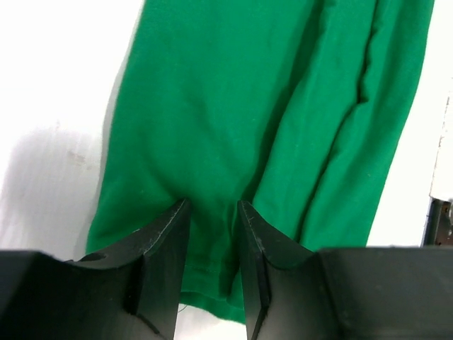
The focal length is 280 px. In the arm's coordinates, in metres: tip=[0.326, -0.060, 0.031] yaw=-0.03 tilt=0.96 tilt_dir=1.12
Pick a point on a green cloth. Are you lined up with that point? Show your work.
Green cloth: pixel (272, 104)
Where the gripper would land if it went straight down: (208, 204)
Gap right in the picture ~ 0.045 m
Gap up in the picture ~ 0.060 m
Picture right, in the arm's axes = (cos(yaw), sin(yaw)) = (cos(-0.03), sin(-0.03)) = (1.000, -0.030)
Picture up, in the arm's axes = (-sin(yaw), cos(yaw)) = (0.030, 1.000)
Move = gap right * picture right + gap up * picture up = 0.045 * (1.000, -0.030) + 0.060 * (0.030, 1.000) = (0.047, 0.059) m
Target = tip + move = (0.326, -0.060) + (0.047, 0.059) = (0.373, -0.001) m
Length of the move = sqrt(0.047**2 + 0.059**2) = 0.075 m
Lined up (within 0.02 m)? 0.075 >= 0.02, so no
